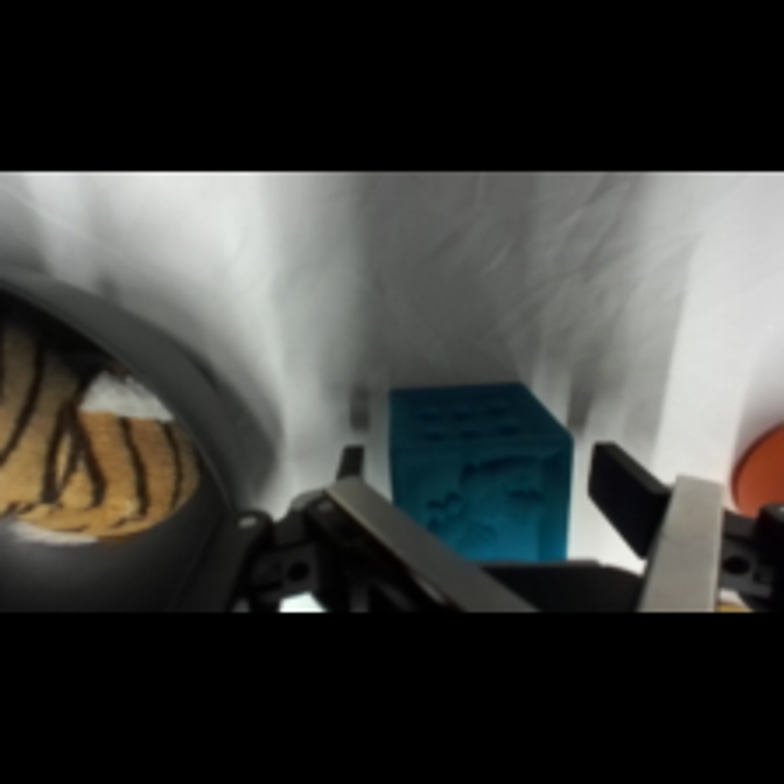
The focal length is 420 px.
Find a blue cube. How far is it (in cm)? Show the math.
Pixel: (484, 470)
Opposite edges: (393, 474), (568, 474)
Apparent span = 568 - 393 = 175 px
Physical span: about 5.3 cm
Depth = focal length * physical span / apparent span = 420 * 5.3 / 175 = 12.7 cm
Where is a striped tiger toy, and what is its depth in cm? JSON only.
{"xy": [92, 456], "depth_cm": 12.0}
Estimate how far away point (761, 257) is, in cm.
15.7
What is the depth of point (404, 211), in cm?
15.2
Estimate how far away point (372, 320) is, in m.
0.164
